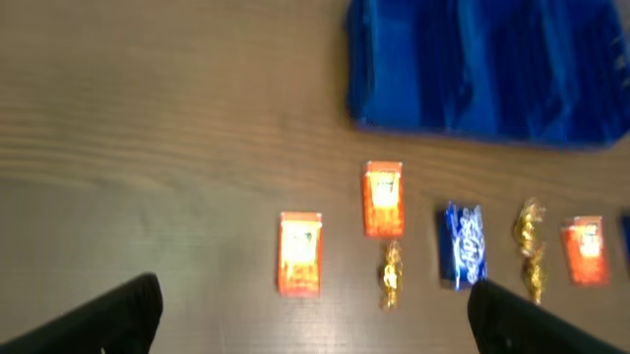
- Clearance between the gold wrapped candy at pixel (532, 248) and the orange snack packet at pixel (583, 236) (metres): 0.027
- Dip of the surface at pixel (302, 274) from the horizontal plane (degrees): 3
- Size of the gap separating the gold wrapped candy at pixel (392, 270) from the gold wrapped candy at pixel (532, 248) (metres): 0.141
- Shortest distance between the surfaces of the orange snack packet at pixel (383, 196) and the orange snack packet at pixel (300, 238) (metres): 0.043
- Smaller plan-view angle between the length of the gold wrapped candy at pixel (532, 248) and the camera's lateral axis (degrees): 77
